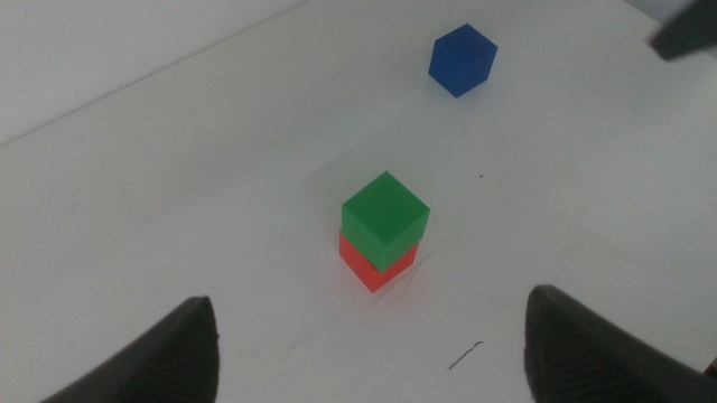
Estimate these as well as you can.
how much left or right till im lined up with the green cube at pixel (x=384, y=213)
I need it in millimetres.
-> right: 16 millimetres
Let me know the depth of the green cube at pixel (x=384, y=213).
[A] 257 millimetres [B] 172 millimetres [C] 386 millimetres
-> C
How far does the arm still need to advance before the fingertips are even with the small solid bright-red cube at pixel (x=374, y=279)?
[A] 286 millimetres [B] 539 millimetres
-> A
